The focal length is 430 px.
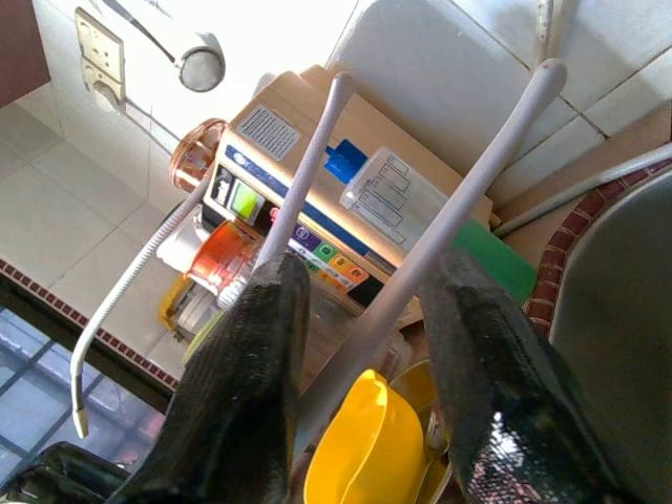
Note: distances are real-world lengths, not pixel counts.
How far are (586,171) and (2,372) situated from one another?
1083 mm

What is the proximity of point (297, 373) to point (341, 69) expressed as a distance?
47.0cm

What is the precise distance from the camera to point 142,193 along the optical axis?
971 millimetres

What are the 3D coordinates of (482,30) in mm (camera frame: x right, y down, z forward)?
(134, -194, 377)

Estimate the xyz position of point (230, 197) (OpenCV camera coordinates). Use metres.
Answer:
(-0.111, -0.051, 0.447)

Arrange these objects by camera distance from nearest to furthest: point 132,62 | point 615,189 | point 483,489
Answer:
point 483,489, point 615,189, point 132,62

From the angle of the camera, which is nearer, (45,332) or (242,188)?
(242,188)

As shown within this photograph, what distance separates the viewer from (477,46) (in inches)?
15.31

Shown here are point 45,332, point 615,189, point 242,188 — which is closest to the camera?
point 615,189

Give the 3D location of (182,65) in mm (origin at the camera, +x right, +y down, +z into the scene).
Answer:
(-192, -227, 527)

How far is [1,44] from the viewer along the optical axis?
2.234 ft

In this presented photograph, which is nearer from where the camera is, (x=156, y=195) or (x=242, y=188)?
(x=242, y=188)

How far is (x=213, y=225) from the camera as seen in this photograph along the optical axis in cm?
53.6

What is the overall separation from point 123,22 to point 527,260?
0.606m

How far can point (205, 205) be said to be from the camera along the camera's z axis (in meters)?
0.500

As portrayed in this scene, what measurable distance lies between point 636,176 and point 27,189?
1074mm

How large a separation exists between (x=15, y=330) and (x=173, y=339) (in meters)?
0.334

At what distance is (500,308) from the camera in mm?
69

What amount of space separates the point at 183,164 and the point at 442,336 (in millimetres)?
521

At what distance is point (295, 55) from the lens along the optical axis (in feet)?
1.634

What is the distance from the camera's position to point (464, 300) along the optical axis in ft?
0.235

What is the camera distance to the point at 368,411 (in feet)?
1.152

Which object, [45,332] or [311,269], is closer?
[311,269]
